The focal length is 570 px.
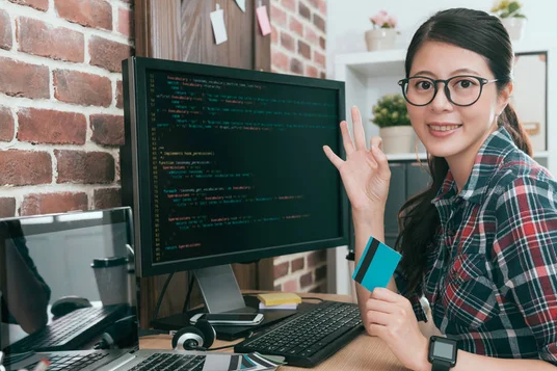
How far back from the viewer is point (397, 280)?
1339 millimetres

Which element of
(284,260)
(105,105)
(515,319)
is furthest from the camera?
(284,260)

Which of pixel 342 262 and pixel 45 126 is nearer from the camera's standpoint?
pixel 45 126

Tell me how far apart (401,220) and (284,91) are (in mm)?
486

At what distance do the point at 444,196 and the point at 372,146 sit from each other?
203mm

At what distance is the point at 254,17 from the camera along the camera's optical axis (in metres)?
1.88

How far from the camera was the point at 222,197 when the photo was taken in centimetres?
121

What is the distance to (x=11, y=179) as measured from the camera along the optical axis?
3.35ft

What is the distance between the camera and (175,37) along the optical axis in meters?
1.42

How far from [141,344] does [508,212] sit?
0.73 metres

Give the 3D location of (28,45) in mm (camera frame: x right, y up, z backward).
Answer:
(-464, 260, -1054)

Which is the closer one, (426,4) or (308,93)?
(308,93)

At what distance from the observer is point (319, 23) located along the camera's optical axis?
2.60 metres

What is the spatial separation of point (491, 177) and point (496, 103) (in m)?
0.17

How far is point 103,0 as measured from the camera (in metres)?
1.25

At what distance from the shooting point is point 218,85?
1.20 m

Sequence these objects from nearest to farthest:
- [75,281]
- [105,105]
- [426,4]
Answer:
[75,281] < [105,105] < [426,4]

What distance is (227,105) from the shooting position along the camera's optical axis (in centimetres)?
122

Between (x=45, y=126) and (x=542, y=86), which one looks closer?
(x=45, y=126)

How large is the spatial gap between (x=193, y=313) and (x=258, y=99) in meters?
0.51

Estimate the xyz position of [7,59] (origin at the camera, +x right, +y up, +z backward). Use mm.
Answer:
(-481, 223, -1009)

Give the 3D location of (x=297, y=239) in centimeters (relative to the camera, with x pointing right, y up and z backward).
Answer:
(5, -13, -139)

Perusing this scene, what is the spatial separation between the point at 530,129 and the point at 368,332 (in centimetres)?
145
